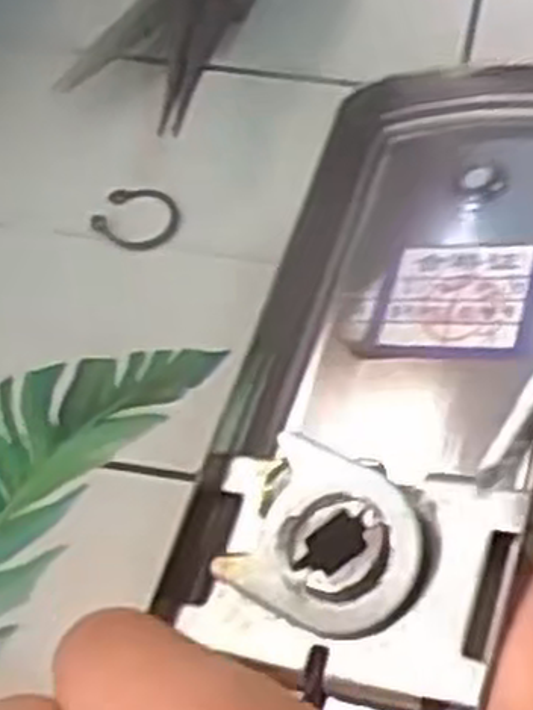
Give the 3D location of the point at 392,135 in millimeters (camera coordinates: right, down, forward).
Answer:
(25, -43, 226)

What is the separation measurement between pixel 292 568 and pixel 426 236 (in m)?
0.07

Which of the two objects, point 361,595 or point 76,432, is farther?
point 76,432

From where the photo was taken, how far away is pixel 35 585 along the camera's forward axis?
0.23m

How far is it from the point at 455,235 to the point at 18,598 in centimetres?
10.9

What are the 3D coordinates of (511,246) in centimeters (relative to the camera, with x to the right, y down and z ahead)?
(4.4, -1.9, 20.3)

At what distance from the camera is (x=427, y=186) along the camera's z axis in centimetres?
21.7

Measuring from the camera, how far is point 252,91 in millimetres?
291

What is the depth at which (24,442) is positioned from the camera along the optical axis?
24.4cm

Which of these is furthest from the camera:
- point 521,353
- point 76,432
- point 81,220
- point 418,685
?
point 81,220

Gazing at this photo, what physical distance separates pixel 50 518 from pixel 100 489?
11 mm

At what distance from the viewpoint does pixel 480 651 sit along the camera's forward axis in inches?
6.40

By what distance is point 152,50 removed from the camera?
29.9 centimetres

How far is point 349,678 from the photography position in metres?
0.17

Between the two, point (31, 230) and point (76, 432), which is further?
point (31, 230)

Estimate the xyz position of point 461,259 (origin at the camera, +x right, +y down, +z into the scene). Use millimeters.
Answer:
(35, -17, 206)

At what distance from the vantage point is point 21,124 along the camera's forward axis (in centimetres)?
28.5

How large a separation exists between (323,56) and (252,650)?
0.17m

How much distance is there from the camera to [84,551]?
0.756 feet

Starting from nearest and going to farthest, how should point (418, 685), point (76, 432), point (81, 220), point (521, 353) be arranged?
point (418, 685)
point (521, 353)
point (76, 432)
point (81, 220)

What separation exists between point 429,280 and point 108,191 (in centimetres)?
10.0

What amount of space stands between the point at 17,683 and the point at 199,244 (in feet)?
0.34

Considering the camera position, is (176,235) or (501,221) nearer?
(501,221)
